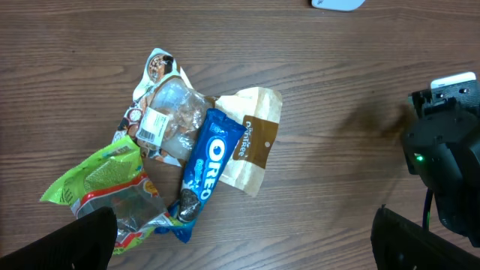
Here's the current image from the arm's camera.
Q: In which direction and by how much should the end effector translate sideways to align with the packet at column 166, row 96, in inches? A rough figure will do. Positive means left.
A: 4
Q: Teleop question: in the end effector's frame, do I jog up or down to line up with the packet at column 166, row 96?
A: down
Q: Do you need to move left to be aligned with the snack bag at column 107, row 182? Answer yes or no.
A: Yes.
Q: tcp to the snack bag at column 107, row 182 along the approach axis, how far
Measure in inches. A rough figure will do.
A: 7
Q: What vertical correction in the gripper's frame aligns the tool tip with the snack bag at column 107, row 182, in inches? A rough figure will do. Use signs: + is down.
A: 5
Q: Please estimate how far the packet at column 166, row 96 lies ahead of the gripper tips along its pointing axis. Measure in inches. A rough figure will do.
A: 10
